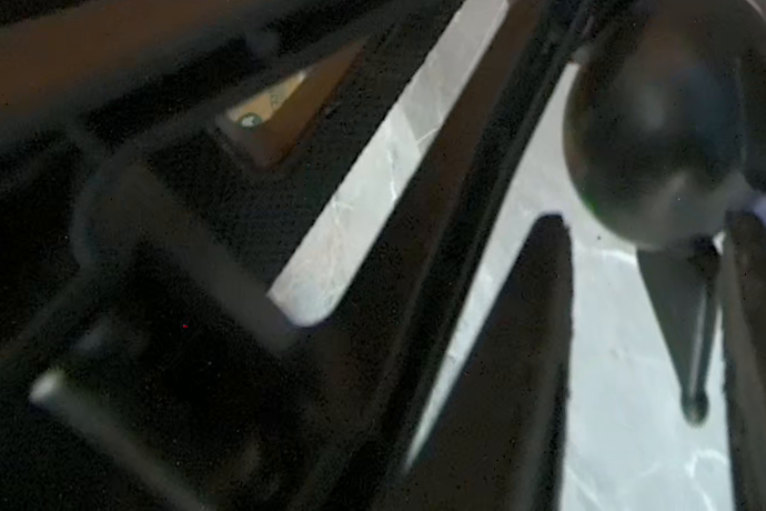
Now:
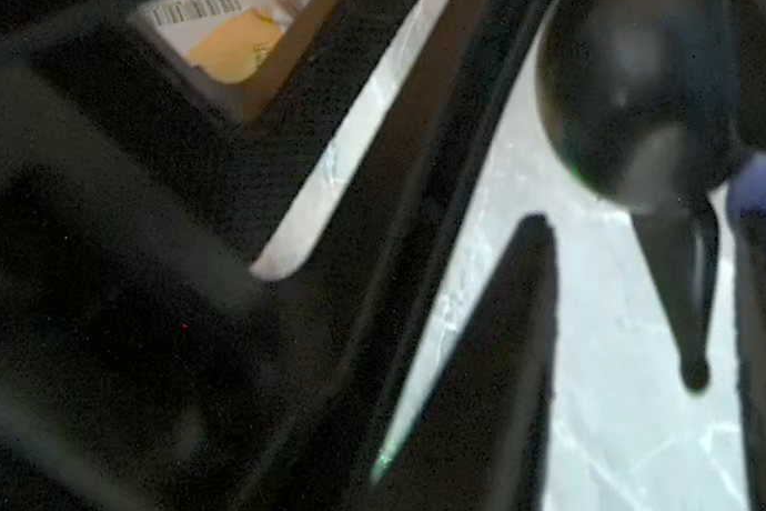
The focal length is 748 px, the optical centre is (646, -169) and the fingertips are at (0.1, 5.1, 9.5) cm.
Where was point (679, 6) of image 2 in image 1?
[693, 67]
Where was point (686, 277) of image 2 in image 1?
[686, 314]
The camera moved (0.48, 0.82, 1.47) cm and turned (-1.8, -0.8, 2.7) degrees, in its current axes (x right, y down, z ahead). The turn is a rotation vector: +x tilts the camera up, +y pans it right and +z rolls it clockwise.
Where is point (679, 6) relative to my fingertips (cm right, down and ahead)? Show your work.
In image 1: (693, 67)
Lens distortion: small, but non-square pixels can throw off triangulation
Depth ≈ 9.1 cm
Right of the camera = (x - centre x) · depth / focal length = (679 - 646) · 9.1 / 748 = 0.4 cm
Down from the camera = (y - centre y) · depth / focal length = (6 - (-169)) · 9.1 / 748 = 2.1 cm
Offset = (right, down, depth) - fingertips = (0.4, 2.1, 9.1) - (0.1, 5.1, 9.5) = (0.3, -3.0, -0.4) cm
Between the fingers? no
